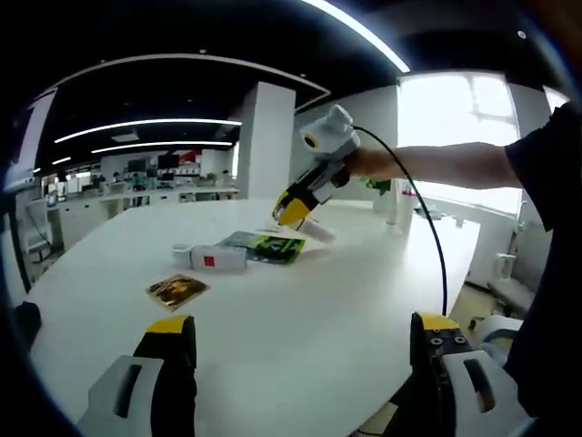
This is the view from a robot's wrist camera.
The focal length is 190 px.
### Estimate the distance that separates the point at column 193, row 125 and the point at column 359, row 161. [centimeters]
558.8

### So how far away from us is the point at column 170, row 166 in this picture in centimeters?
403.9

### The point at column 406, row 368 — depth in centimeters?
10.5

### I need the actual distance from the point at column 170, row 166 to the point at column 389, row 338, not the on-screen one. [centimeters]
552.5

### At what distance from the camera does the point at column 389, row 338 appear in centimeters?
14.2

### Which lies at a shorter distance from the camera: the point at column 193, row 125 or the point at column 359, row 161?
point at column 359, row 161

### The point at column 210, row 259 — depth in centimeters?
24.6

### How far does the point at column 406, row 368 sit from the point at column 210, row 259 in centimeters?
26.0

